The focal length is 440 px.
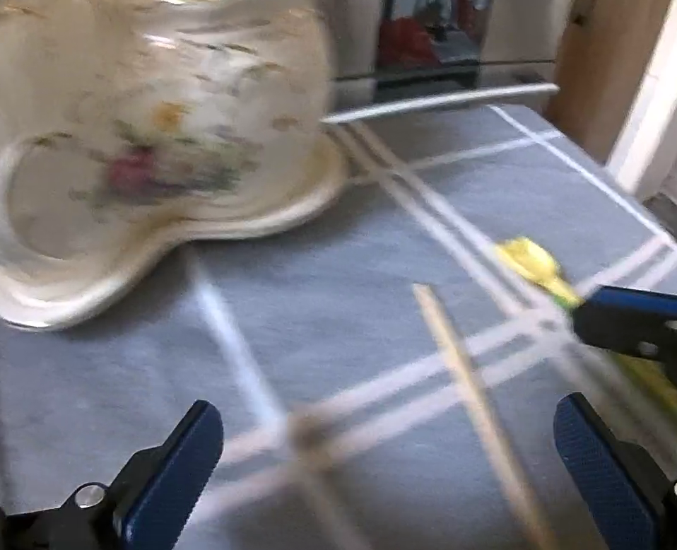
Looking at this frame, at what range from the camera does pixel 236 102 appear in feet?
0.436

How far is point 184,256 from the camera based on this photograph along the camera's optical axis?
0.195m

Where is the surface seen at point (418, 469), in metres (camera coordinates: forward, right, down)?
(0.135, 0.026, 0.066)

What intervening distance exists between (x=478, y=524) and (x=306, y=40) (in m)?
0.175

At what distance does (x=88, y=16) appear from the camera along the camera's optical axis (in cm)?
9.9

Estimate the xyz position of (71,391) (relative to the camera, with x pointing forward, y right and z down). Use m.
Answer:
(0.147, -0.109, 0.045)

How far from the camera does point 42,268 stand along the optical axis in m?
0.136

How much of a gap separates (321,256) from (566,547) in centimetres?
15.7

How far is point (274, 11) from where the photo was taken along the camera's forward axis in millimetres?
121

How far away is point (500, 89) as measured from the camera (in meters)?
0.584

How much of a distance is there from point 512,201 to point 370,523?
0.185 meters

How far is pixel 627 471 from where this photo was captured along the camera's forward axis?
0.067 meters

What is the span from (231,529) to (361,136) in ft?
0.747

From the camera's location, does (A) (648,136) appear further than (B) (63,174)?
Yes

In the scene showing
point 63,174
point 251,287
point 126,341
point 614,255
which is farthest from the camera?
point 614,255

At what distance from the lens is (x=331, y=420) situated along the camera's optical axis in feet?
0.481

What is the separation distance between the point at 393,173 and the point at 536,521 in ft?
0.625

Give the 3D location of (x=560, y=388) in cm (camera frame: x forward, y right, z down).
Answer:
(15.4, 8.8, 4.6)

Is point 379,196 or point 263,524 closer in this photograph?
point 263,524

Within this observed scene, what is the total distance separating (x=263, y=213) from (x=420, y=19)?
451mm

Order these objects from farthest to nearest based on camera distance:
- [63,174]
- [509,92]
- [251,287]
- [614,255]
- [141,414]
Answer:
[509,92], [614,255], [251,287], [141,414], [63,174]

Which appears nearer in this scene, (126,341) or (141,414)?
(141,414)

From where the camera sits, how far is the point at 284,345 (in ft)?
0.547
